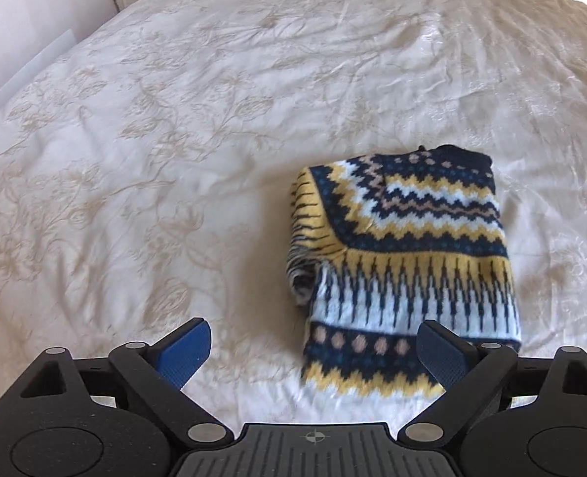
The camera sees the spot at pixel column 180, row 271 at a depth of 32.4 centimetres.
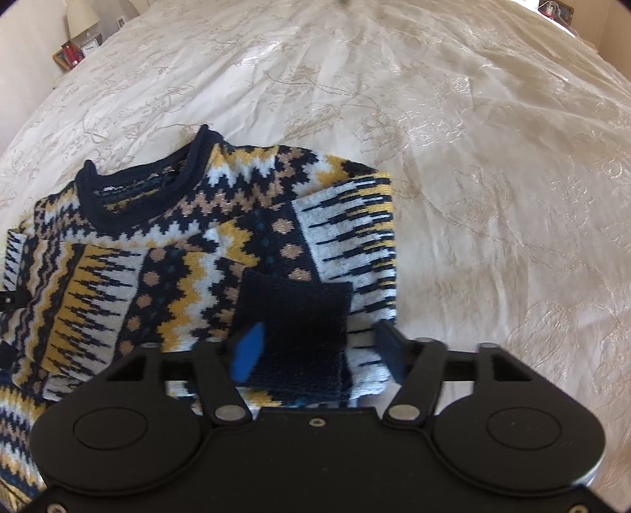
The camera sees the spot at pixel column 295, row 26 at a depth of 40.9 centimetres.
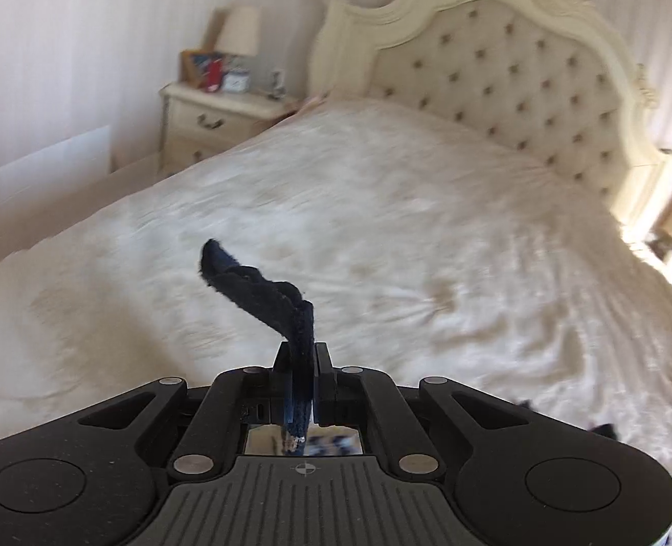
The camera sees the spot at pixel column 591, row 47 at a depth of 108.0 centimetres.
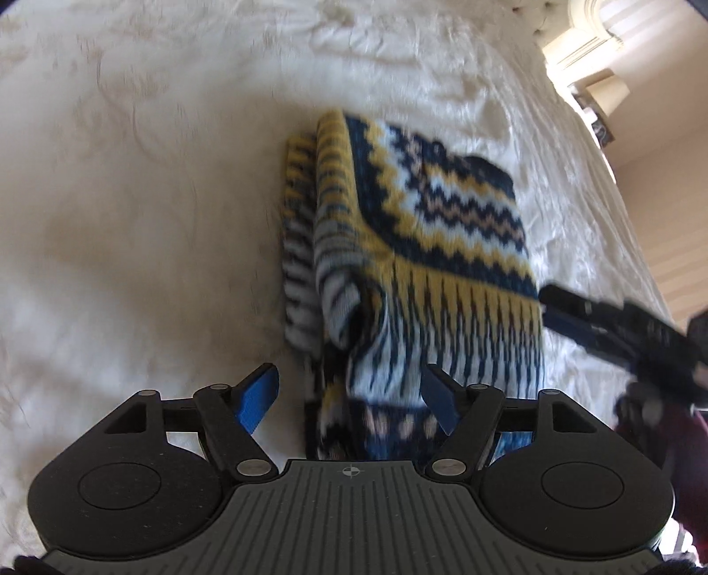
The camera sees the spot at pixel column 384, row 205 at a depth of 19.5 centimetres.
